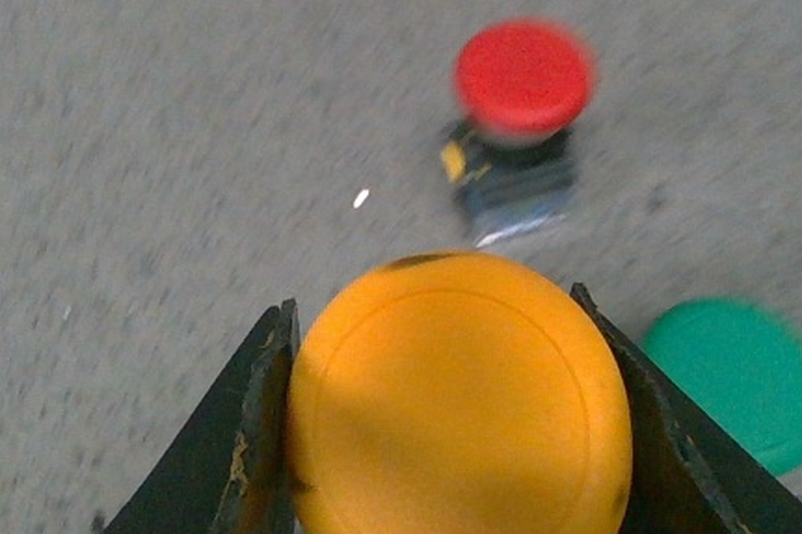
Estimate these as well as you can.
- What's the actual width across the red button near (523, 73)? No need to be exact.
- Approximately 4 centimeters
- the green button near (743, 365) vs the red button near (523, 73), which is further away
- The red button
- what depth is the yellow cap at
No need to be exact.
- Approximately 8 centimeters
